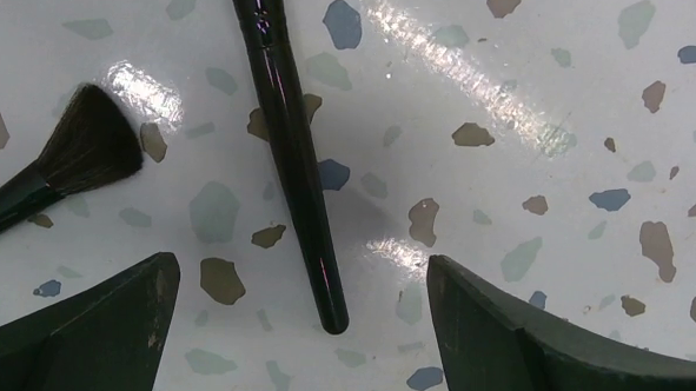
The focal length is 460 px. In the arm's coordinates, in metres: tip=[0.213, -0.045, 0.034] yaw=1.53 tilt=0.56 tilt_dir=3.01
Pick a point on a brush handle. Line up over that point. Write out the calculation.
Brush handle: at (27, 193)
Spot straight below the gripper: (300, 247)
Error right in the image ≈ -0.092 m
Error up in the image ≈ 0.021 m
Image right, in the arm's axes = (cos(yaw), sin(yaw)) = (cos(1.53), sin(1.53)) = (0.041, 0.999)
Image up, in the arm's axes = (-sin(yaw), cos(yaw)) = (-0.999, 0.041)
Move = error right × image right + error up × image up = -0.092 × (0.041, 0.999) + 0.021 × (-0.999, 0.041) = (-0.025, -0.091) m
Target = tip + move = (0.213, -0.045) + (-0.025, -0.091) = (0.188, -0.136) m
Distance to move = √((-0.025)² + (-0.091)²) = 0.094 m
Lined up before moving (within 0.02 m)? 0.094 ≥ 0.02, so no
